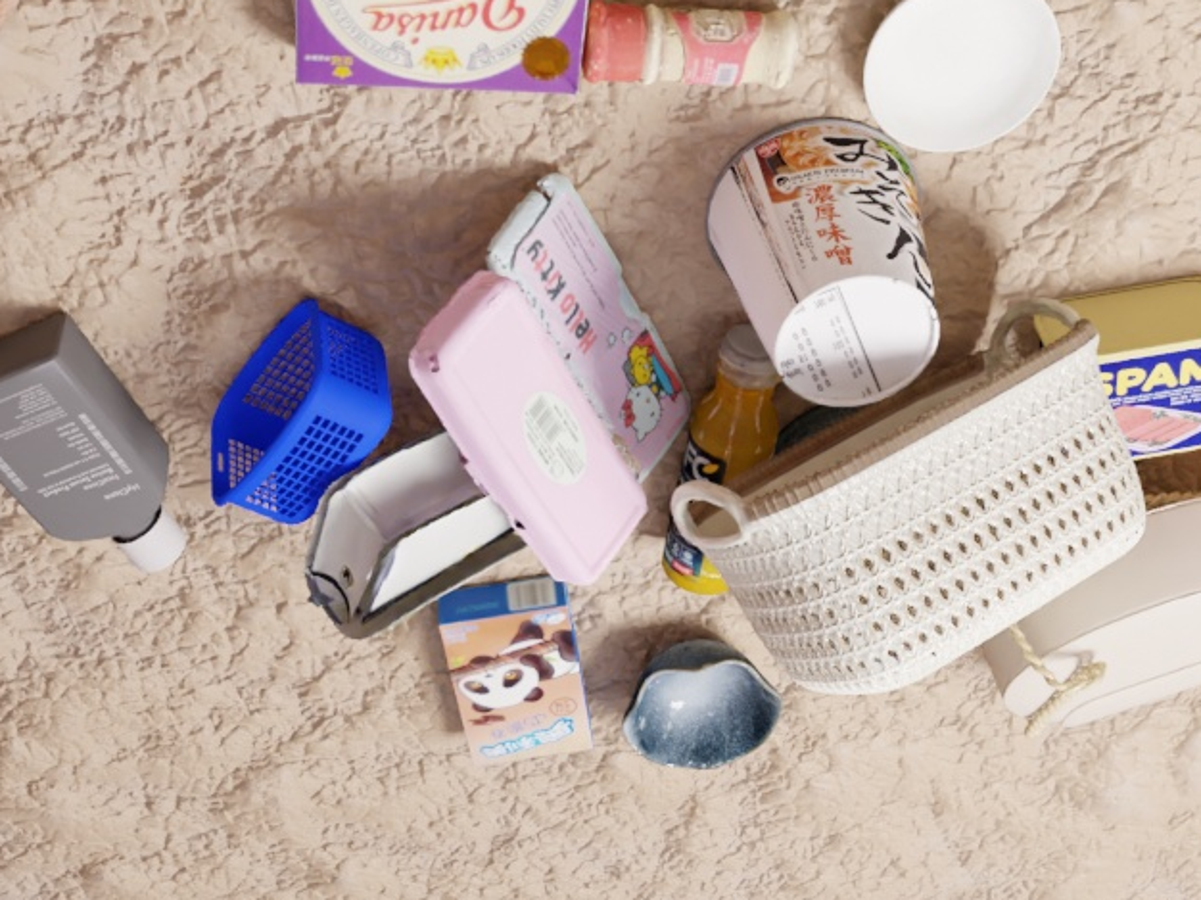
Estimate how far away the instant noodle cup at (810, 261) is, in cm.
95.2
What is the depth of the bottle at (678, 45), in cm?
90.1
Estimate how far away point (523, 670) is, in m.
1.18
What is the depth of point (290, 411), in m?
0.97
